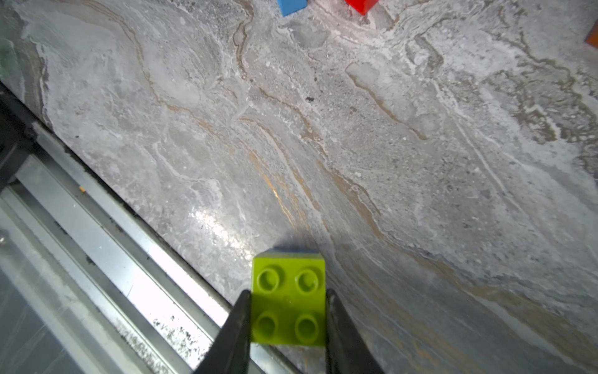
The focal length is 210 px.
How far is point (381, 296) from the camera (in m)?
0.12
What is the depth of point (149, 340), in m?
0.14
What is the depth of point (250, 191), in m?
0.14
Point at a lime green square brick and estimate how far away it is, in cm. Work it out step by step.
Pixel: (287, 273)
Opposite edges: (251, 297), (325, 298)
Apparent size = sqrt((325 - 251)^2 + (298 - 297)^2) = 74 px
Actual size ≈ 3.0 cm
Depth = focal length * actual size / apparent size = 210 * 3.0 / 74 = 8.5 cm
